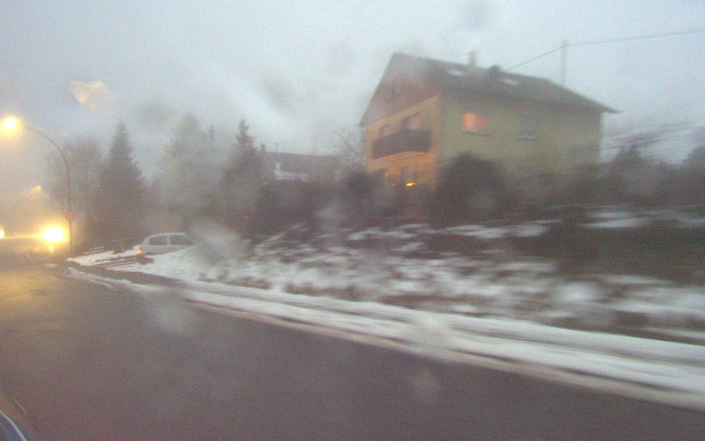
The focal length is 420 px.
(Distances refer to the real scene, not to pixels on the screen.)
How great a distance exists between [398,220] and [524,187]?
118 inches

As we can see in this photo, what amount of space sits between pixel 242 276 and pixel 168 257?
22.4 feet

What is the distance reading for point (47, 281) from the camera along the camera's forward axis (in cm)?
1516

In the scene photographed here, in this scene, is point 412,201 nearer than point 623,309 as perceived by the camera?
No

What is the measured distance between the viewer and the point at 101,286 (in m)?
12.6

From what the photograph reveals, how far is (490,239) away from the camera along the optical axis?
7.83 metres

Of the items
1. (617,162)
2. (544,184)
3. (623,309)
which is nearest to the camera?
(623,309)

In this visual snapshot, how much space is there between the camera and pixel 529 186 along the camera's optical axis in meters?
7.96

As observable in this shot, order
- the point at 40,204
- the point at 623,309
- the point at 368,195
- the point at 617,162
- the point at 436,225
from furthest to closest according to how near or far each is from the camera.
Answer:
1. the point at 40,204
2. the point at 368,195
3. the point at 436,225
4. the point at 617,162
5. the point at 623,309

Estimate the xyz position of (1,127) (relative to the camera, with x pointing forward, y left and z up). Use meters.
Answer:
(2.42, 1.97, 0.51)

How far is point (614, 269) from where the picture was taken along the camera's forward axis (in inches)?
243

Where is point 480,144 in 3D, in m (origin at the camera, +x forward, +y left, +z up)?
(22.49, -6.83, 3.92)

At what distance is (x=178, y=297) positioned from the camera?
985 cm

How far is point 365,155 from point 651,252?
24.9 meters

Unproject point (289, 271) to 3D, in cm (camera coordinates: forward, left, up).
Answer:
(1075, 160, -127)

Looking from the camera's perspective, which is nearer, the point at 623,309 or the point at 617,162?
the point at 623,309

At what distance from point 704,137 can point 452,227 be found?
4239mm

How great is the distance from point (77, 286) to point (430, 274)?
11.5m

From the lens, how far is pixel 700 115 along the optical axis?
250 inches

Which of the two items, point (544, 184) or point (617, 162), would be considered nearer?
point (617, 162)

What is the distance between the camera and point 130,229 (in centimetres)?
2848

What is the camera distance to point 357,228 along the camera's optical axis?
10723mm

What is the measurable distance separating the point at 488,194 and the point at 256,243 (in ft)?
24.2
